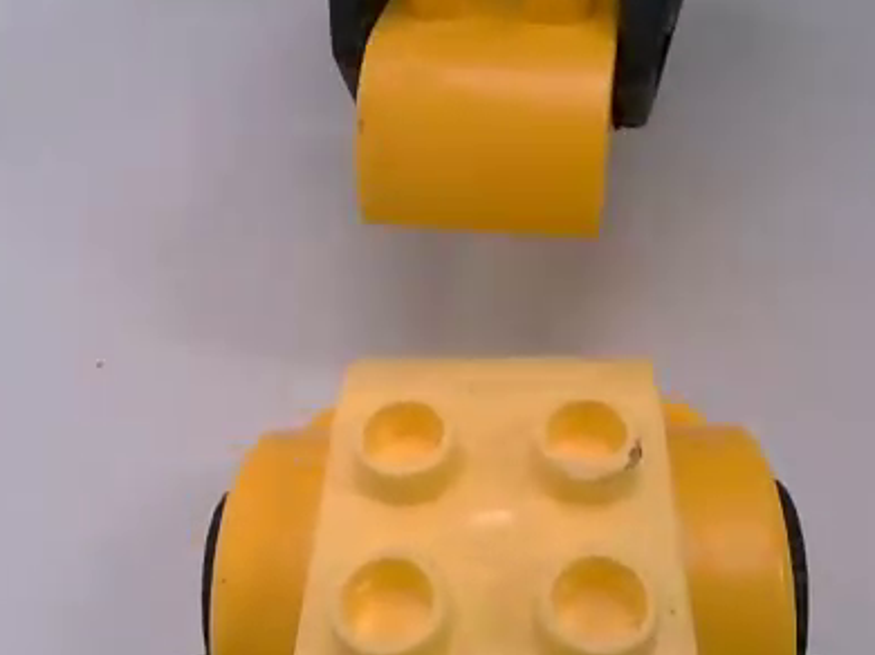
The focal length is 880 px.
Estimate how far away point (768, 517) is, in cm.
8.5
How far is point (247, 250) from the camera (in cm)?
16.6
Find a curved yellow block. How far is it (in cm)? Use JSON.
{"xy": [725, 487], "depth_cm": 8.7}
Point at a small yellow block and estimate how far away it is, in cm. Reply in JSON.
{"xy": [485, 77], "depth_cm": 10.8}
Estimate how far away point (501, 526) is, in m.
0.079
